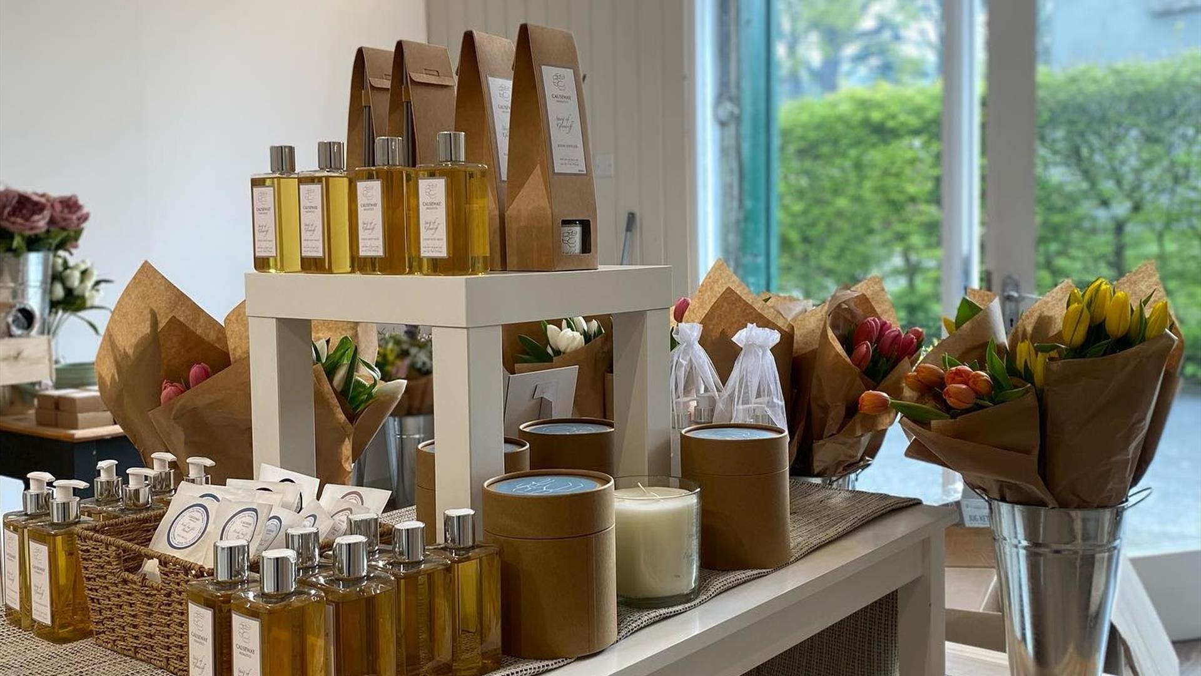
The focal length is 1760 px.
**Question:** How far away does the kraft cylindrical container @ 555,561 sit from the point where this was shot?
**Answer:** Its depth is about 154.1 cm.

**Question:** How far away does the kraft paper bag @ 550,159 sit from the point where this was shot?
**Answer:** Its depth is about 171.4 cm.

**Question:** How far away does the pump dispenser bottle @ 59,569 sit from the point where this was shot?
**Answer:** Its depth is about 169.4 cm.

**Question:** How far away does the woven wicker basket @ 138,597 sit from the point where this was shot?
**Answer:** Its depth is about 160.3 cm.

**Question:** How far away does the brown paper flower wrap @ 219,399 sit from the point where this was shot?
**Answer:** Its depth is about 192.6 cm.

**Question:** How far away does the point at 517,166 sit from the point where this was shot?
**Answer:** Its depth is about 172.7 cm.

